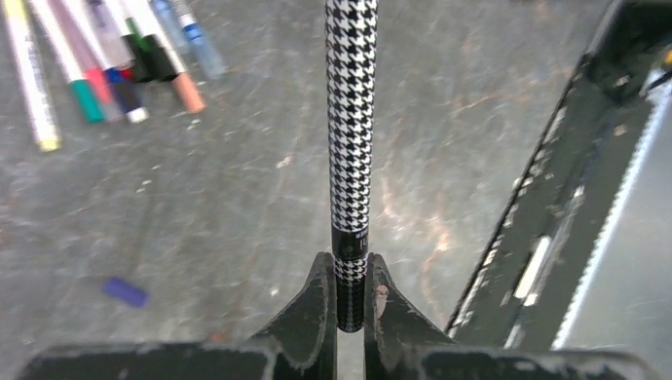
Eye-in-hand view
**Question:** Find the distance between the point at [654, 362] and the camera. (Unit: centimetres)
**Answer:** 45.4 centimetres.

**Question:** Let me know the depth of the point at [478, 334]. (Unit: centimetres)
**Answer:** 39.8 centimetres.

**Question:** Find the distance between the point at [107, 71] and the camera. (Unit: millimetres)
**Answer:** 319 millimetres.

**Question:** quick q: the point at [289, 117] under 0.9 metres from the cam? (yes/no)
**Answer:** Yes.

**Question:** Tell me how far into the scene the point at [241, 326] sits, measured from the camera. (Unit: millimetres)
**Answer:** 341 millimetres.

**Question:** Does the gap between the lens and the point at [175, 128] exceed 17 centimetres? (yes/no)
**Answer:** Yes.

